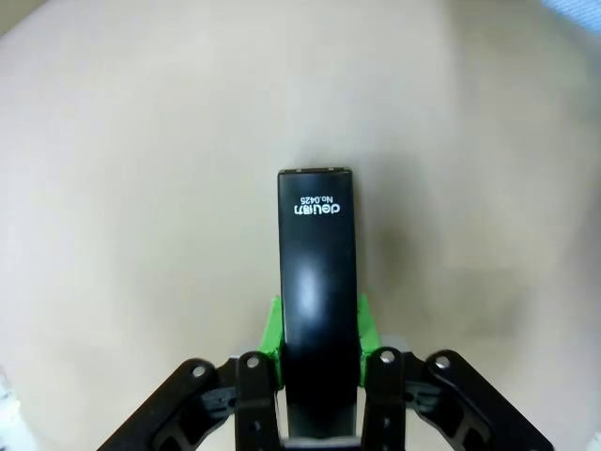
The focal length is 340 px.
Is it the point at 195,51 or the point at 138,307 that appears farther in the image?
the point at 138,307

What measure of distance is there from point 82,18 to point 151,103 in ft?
0.325

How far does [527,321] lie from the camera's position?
16.0 centimetres

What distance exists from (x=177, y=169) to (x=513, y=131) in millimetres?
176

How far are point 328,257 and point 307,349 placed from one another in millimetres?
34

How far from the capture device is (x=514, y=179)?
14.8cm

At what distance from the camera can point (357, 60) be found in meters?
0.150

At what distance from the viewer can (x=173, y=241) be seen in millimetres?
184

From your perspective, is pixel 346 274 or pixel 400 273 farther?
pixel 400 273

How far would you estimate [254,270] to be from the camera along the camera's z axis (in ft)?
0.588

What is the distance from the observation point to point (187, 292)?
18.9cm

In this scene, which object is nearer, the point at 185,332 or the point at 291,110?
the point at 291,110

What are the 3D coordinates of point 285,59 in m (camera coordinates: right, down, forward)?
(-0.008, -0.085, 0.155)

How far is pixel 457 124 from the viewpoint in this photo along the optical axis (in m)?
0.148

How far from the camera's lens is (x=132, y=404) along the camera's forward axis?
0.722ft

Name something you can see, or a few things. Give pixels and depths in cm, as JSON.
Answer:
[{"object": "slim black stapler", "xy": [318, 272], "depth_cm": 12.0}]

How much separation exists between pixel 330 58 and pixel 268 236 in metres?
0.094

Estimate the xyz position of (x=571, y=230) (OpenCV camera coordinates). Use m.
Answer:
(0.148, -0.001, 0.147)
